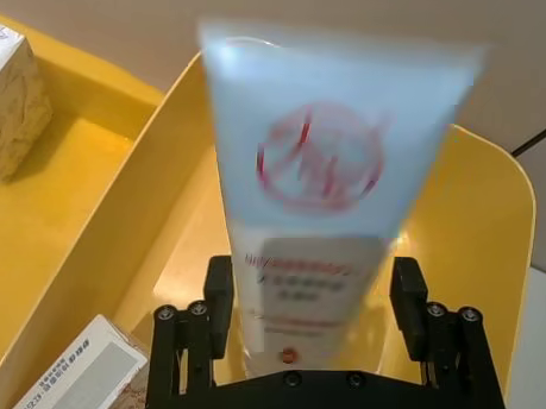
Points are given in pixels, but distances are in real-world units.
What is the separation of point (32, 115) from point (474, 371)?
29.1 cm

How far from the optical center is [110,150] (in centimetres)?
33.9

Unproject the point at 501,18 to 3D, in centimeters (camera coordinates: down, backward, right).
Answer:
(-7.6, -18.4, 9.3)

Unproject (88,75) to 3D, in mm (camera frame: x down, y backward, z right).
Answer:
(-79, -283, -112)

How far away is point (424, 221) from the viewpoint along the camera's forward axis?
34.2 centimetres

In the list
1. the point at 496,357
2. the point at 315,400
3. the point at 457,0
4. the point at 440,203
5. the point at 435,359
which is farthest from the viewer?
the point at 440,203

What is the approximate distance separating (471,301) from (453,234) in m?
0.055

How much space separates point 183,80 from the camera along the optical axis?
243 mm

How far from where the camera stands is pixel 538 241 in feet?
1.087

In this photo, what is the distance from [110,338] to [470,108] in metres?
0.210

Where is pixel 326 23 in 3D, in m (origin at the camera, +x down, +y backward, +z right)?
(-0.090, -0.226, 0.026)

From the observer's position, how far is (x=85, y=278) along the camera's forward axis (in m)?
0.233

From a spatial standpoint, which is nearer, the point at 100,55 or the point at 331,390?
the point at 331,390

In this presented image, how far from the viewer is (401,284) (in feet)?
0.526

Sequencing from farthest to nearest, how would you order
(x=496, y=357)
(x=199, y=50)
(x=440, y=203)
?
(x=440, y=203), (x=199, y=50), (x=496, y=357)

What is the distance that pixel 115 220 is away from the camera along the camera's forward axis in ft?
0.787

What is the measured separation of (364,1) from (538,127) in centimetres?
11.2

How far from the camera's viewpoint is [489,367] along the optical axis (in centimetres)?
13.5

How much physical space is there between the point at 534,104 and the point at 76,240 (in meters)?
0.222

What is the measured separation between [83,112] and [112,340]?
18.5 cm

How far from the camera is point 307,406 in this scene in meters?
0.115

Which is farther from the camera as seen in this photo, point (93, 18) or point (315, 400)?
point (93, 18)
